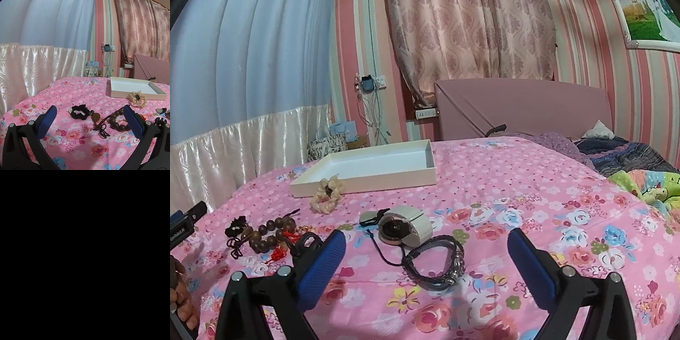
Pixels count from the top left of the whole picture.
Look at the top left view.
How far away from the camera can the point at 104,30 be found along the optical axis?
1100 millimetres

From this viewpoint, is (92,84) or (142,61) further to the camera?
(142,61)

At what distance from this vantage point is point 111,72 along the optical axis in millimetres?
1314

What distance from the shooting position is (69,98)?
329 millimetres

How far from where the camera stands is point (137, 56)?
106.1 centimetres

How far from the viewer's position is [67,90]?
1.317 ft

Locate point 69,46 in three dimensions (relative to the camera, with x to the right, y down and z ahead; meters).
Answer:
(-0.132, -0.313, 0.604)

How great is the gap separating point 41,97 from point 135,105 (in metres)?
0.398

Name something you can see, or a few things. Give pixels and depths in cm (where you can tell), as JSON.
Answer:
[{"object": "empty white tray", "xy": [131, 86], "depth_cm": 44.7}, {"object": "black scrunchie", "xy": [79, 114], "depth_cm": 23.1}, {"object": "bed", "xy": [76, 150], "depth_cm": 12.7}, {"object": "wooden bead bracelet", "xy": [118, 121]}]

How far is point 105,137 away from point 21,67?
399 millimetres

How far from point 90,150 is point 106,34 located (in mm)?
1433

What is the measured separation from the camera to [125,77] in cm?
129.2

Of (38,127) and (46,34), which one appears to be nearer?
(38,127)

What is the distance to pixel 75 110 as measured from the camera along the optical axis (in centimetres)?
25.9

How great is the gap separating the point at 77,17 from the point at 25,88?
0.677 metres

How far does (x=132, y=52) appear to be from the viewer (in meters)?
1.116

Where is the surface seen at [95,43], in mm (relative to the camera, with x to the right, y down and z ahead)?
(167, -701, 1216)

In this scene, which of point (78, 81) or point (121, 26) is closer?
point (78, 81)
